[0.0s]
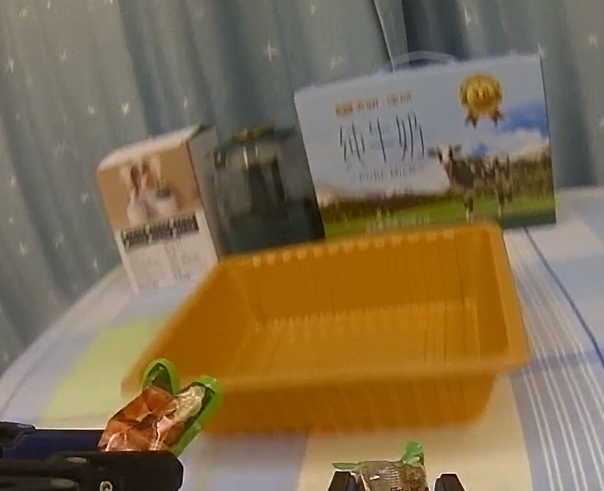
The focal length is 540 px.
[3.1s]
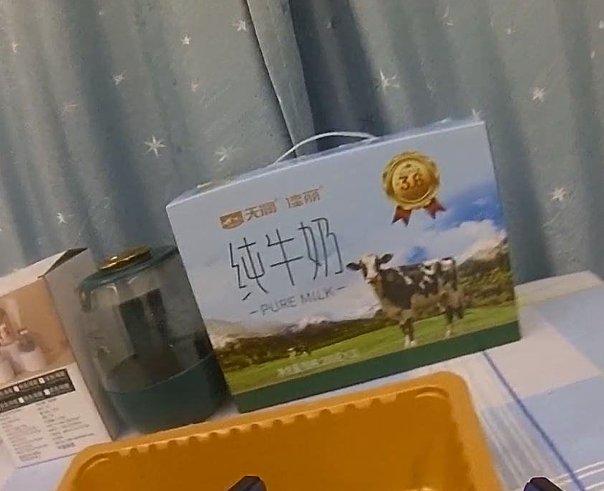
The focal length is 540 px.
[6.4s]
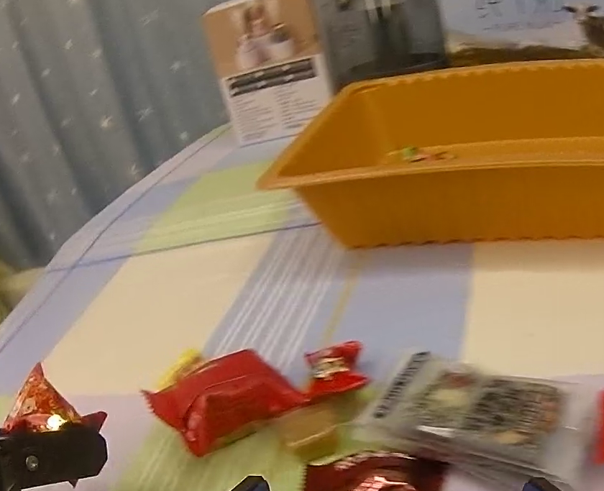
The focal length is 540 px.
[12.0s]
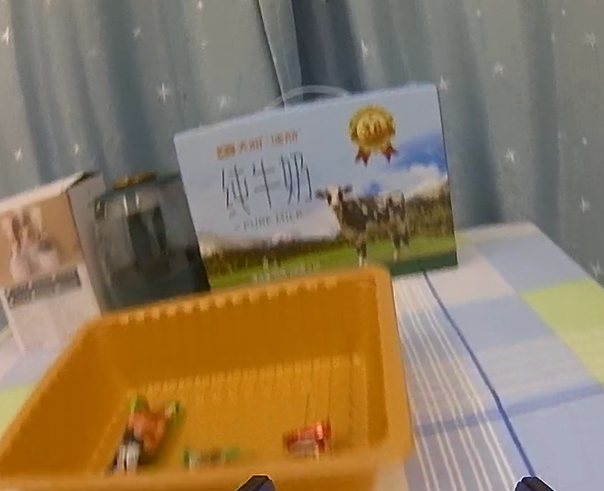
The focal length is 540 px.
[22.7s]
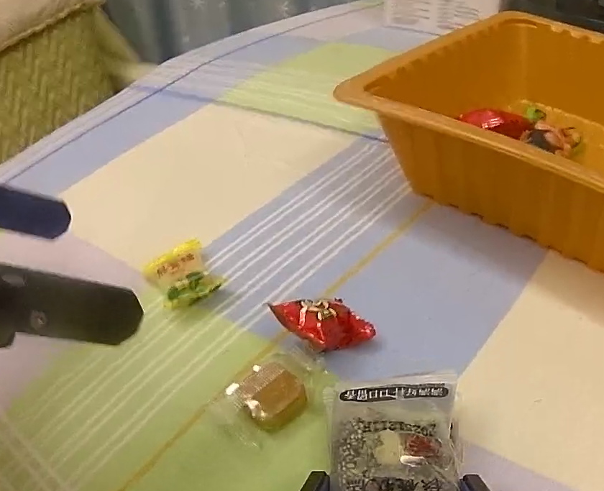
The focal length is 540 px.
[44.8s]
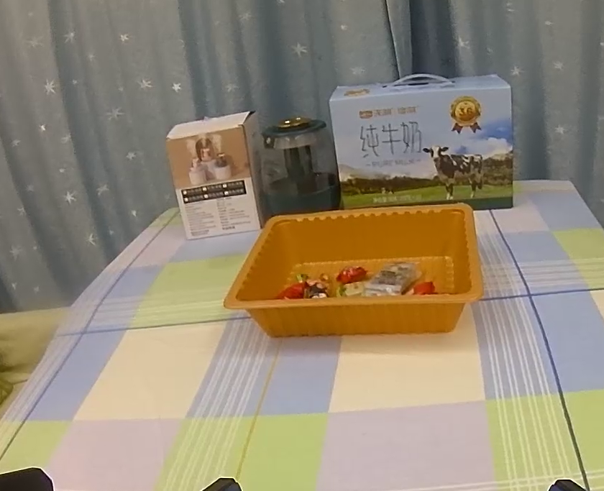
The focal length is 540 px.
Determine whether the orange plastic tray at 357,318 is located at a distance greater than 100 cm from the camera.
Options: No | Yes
No
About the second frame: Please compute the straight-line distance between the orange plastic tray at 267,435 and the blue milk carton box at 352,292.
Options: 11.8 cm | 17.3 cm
17.3 cm
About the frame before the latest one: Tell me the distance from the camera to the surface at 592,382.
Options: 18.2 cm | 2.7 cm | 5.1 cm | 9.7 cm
18.2 cm
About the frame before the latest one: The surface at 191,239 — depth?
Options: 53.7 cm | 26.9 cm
26.9 cm
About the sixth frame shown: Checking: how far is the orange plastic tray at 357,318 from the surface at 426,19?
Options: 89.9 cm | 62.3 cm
62.3 cm
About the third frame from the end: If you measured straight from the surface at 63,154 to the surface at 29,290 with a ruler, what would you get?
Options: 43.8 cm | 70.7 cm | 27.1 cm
27.1 cm
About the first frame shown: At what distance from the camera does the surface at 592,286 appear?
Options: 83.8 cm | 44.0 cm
44.0 cm
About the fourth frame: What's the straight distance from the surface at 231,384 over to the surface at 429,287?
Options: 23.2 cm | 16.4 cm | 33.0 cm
23.2 cm
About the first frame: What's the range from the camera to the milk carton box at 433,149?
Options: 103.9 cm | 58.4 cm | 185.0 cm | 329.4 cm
58.4 cm
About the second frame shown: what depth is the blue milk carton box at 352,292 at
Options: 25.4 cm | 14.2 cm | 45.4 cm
45.4 cm
